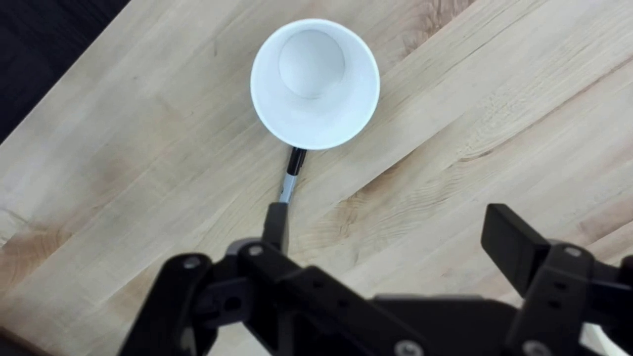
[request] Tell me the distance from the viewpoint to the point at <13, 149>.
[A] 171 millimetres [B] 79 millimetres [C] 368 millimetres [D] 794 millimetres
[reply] C
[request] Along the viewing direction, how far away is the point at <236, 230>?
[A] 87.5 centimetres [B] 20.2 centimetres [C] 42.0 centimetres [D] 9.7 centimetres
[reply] C
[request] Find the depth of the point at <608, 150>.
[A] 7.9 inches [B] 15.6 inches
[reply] B
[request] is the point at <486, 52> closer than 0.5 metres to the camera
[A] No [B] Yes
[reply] B
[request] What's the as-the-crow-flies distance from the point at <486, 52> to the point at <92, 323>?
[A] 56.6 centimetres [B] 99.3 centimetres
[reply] A
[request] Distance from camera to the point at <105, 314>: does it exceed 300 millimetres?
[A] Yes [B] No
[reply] A
